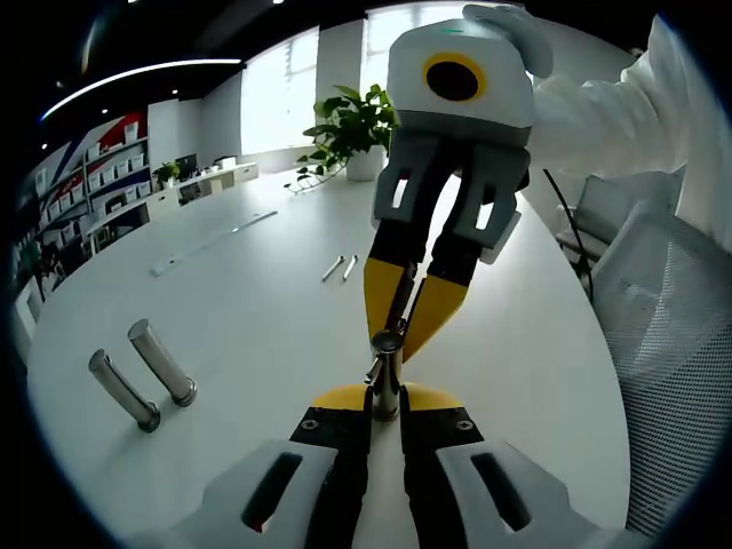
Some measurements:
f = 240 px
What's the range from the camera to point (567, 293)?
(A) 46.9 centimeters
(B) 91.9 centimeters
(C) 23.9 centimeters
C
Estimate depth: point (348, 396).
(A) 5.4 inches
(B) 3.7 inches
B
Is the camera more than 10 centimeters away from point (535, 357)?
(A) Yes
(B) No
A
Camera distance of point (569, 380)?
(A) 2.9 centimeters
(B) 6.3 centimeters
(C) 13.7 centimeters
C
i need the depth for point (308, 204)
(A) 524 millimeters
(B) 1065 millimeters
A
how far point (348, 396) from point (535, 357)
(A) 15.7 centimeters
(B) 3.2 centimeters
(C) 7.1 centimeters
A
